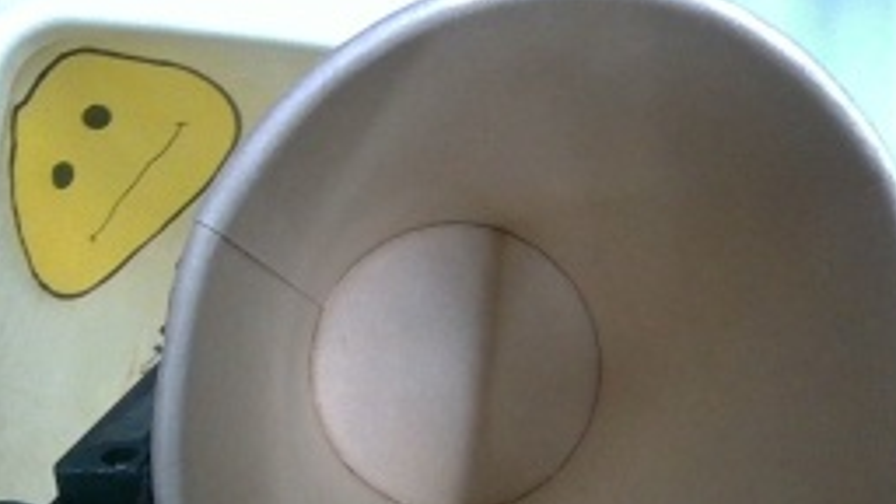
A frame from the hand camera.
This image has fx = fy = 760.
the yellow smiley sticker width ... 3in
